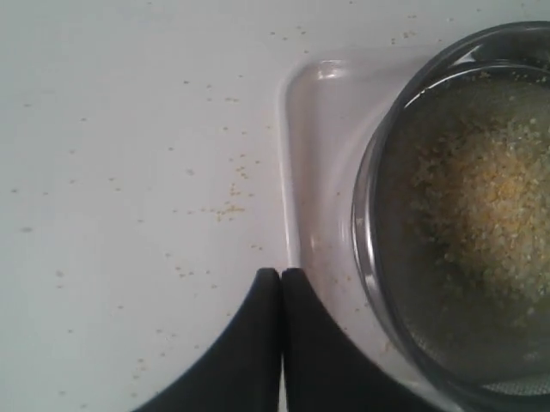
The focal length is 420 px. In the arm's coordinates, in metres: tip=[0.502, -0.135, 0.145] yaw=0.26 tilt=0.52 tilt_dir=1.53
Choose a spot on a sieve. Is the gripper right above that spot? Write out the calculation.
Sieve: pixel (479, 345)
Where the gripper would land: (239, 272)
Gap right in the picture ≈ 0.133 m
Gap up in the picture ≈ -0.040 m
Picture right, in the arm's axes = (cos(yaw), sin(yaw)) = (cos(0.26), sin(0.26)) = (0.966, 0.257)
Picture up, in the arm's axes = (-sin(yaw), cos(yaw)) = (-0.257, 0.966)
Move = gap right × picture right + gap up × picture up = 0.133 × (0.966, 0.257) + (-0.040) × (-0.257, 0.966) = (0.139, -0.004) m
Goal = tip + move = (0.502, -0.135) + (0.139, -0.004) = (0.641, -0.139) m
Distance to move = √(0.139² + (-0.004)²) = 0.139 m
Lined up (within 0.02 m)? 0.139 ≥ 0.02, so no
